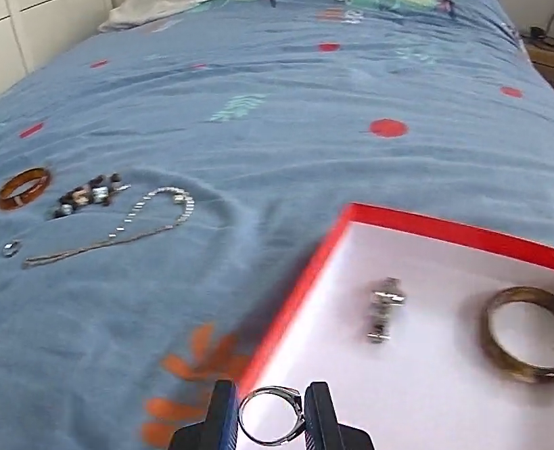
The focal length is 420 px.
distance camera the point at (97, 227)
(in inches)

Along the camera's viewing axis, the point at (97, 227) is 14.1 inches out.

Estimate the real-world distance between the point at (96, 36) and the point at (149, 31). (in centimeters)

The estimated distance from the point at (149, 31) to the point at (96, 36) is 35.2 centimeters.

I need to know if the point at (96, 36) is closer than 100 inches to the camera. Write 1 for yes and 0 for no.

1

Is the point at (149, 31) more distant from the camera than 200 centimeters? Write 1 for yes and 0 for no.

0

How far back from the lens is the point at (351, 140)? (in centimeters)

Looking through the camera, the point at (351, 140) is about 44.6 centimeters away.

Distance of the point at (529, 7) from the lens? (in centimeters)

The distance between the lens and the point at (529, 7) is 134.2 centimeters.

